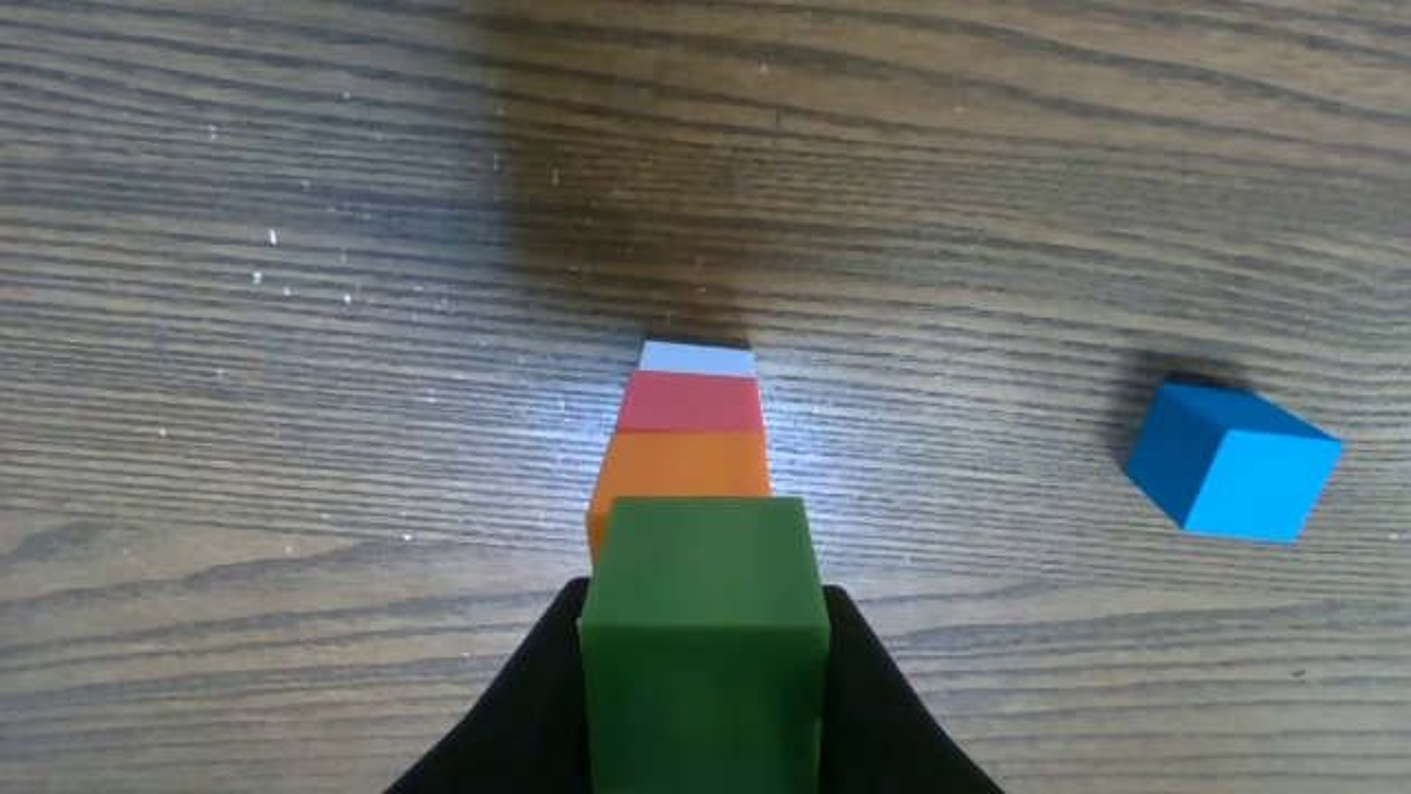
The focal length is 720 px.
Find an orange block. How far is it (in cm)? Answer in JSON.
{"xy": [658, 464], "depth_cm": 11.5}
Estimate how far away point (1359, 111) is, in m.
0.150
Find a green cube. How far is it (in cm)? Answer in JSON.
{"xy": [702, 640], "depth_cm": 7.6}
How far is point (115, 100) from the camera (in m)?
0.152
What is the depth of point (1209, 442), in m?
0.156
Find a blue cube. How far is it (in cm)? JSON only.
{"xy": [1231, 462], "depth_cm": 15.4}
